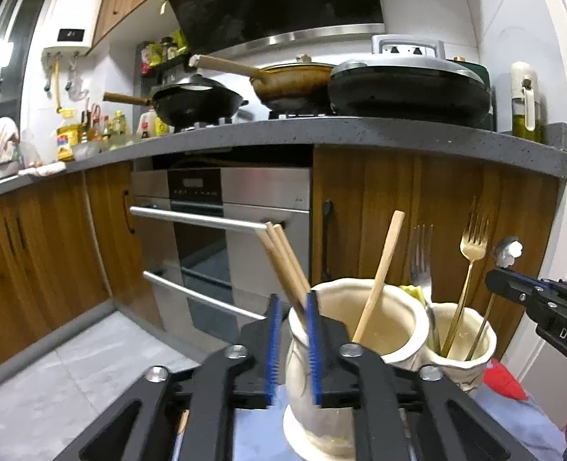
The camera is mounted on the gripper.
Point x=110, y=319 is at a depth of 105.5 centimeters.
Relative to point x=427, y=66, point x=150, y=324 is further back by 68.3 centimeters.
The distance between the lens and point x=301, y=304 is 14.9 centimeters.
